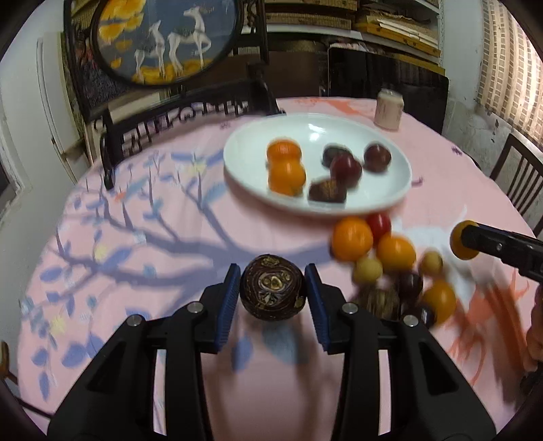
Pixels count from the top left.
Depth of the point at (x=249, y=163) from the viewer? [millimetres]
274 mm
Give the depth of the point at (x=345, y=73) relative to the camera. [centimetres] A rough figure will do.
222 cm
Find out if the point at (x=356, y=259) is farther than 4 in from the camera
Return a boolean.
true
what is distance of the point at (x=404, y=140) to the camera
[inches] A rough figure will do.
14 in
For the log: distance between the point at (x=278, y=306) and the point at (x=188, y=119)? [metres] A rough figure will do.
0.41 m
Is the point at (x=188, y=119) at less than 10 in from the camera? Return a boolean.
false
